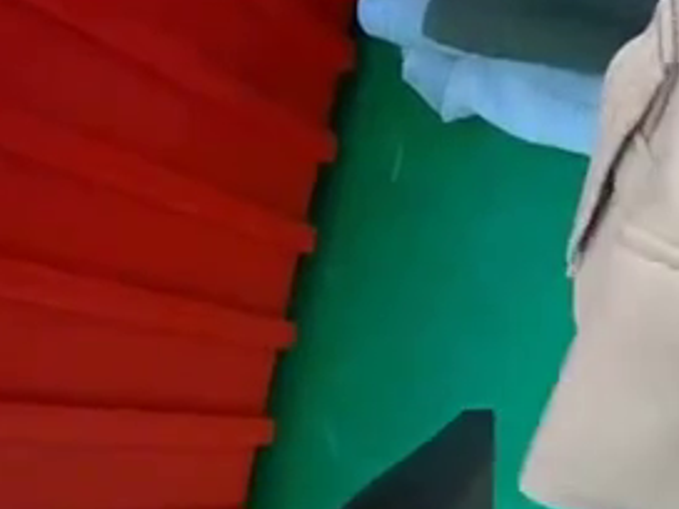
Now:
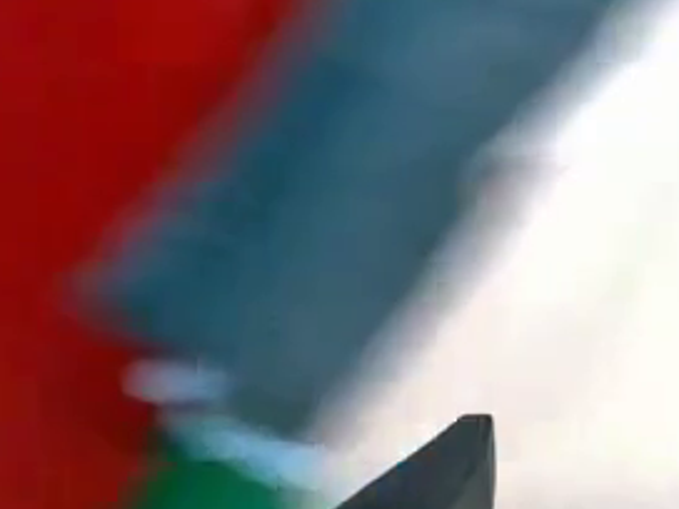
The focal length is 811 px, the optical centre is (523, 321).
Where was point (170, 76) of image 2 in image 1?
out of view
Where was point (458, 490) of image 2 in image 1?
on the gripper
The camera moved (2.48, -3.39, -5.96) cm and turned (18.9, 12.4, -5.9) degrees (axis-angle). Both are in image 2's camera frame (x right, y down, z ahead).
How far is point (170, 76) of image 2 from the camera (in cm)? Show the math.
In image 1: out of view, so can't triangulate
Estimated depth ≈ 30.0 cm
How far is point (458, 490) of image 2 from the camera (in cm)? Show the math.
In image 1: it moves with the camera, so can't triangulate
Estimated depth ≈ 8.2 cm
